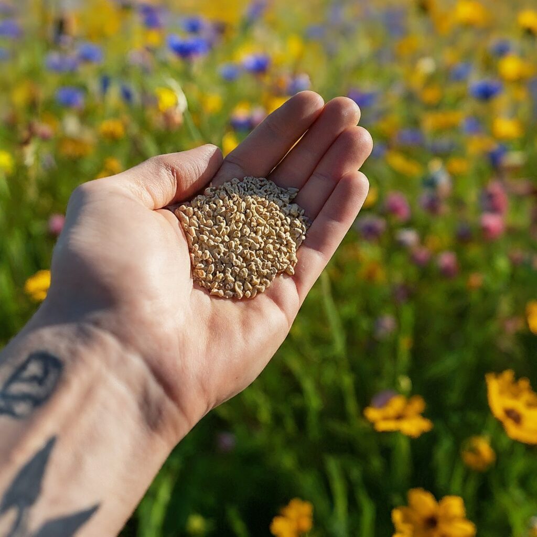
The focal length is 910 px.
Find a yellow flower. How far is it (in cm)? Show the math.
Location: (400, 416)
Endpoints: (363, 413), (431, 422)
Apparent size = √((431 - 363)² + (422 - 413)²) = 69 px
Actual size ≈ 4.6 cm
Depth = focal length · actual size / apparent size = 910 · 4.6 / 69 = 60.7 cm
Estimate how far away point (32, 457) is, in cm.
48.6
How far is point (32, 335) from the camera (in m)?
0.520
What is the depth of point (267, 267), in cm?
61.1
